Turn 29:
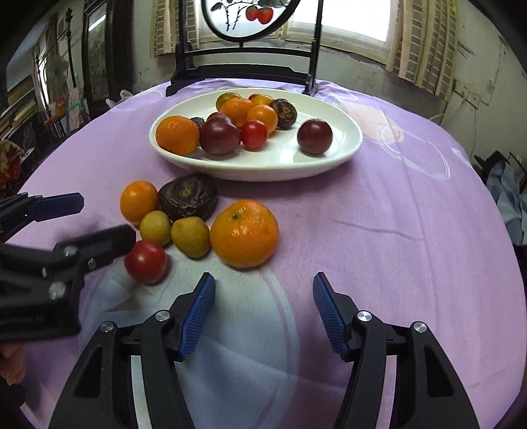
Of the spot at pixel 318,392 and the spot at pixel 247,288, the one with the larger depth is the spot at pixel 247,288.
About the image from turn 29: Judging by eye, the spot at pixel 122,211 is 130 millimeters from the camera.
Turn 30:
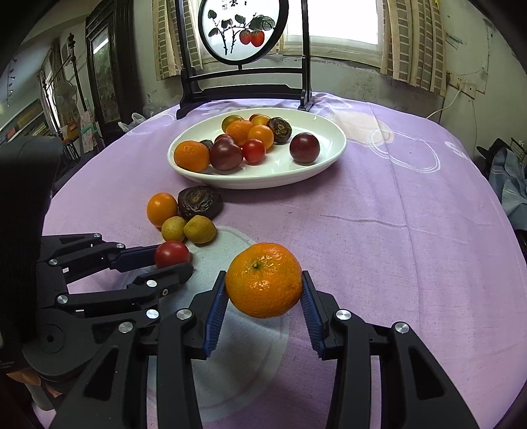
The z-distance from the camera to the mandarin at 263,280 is 95 millimeters.
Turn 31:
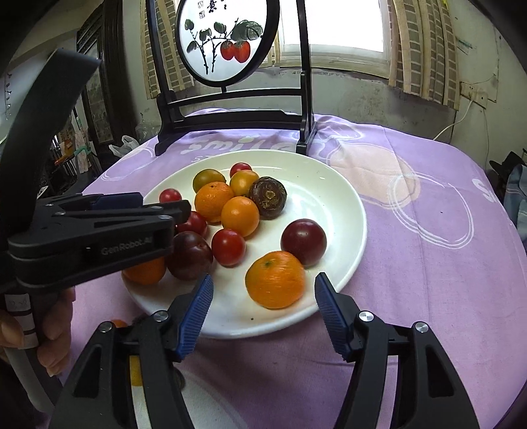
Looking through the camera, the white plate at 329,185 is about 225 millimeters away.
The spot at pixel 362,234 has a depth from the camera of 155 millimeters.
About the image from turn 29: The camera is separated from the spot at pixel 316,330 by 106 millimeters.
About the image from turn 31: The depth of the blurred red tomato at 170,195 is 191 millimeters.
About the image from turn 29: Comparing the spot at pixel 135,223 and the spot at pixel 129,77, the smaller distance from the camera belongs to the spot at pixel 135,223.
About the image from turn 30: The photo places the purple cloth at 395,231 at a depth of 174 millimeters.
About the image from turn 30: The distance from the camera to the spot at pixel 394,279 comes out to 141 millimeters.
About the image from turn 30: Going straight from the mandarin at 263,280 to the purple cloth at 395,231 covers 156 millimeters.
